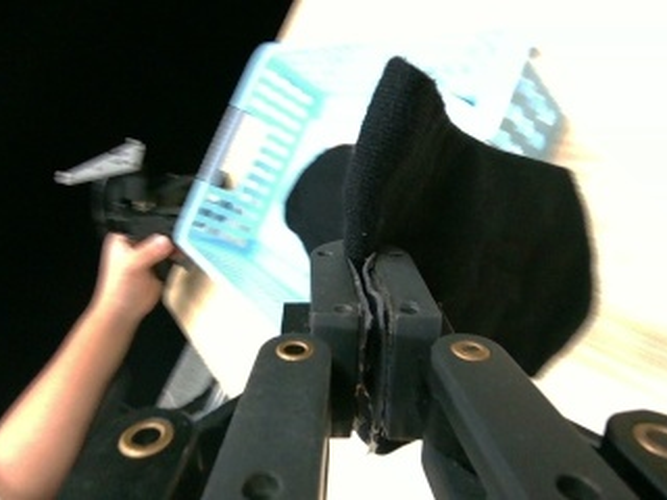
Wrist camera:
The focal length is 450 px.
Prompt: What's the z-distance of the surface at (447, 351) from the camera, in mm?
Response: roughly 72 mm

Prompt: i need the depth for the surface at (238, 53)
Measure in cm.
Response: roughly 119.1 cm

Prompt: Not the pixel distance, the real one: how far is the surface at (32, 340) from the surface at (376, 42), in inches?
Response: roughly 50.4 in

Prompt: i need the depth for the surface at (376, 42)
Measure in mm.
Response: roughly 311 mm

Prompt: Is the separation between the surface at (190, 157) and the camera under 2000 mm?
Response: yes

